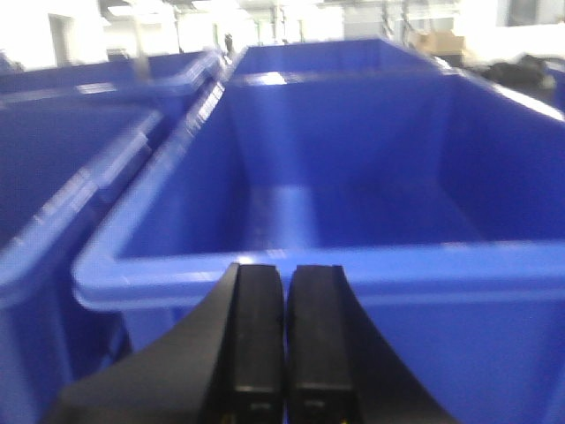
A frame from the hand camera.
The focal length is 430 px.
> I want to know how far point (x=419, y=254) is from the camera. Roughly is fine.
205 millimeters or so.
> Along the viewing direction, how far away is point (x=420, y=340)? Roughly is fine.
214 millimeters or so.
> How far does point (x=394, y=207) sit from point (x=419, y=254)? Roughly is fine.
Around 403 millimeters.
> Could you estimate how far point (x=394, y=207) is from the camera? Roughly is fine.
596 millimeters from the camera.
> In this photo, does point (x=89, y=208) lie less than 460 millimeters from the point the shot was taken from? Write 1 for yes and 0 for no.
1
